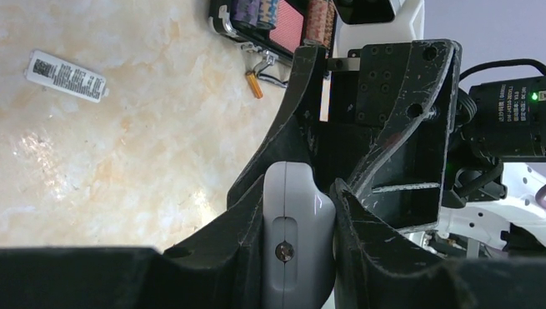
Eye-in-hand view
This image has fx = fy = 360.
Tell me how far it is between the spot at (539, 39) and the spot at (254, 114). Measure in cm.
I'd say 53.2 centimeters.
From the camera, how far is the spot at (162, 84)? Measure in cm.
Depth: 38.2 centimeters.
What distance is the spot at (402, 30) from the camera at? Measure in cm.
21.7 centimeters, roughly.
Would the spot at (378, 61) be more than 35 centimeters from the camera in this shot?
No
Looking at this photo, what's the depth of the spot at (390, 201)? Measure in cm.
Roughly 18.4 centimeters from the viewpoint.
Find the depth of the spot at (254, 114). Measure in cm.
Around 52.9 centimeters.
